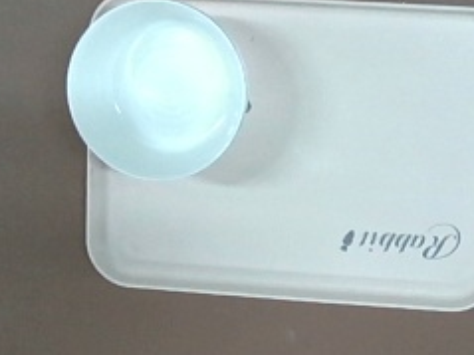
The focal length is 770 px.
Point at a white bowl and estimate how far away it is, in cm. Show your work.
Pixel: (155, 82)
Edge pixels: (68, 89), (244, 89)
Span in the image = 244 - 68 = 176 px
Physical span ≈ 11.7 cm
Depth = focal length * physical span / span in the image = 770 * 11.7 / 176 = 51.2 cm
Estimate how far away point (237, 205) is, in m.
0.571
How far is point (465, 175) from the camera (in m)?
0.555
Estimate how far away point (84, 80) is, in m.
0.514
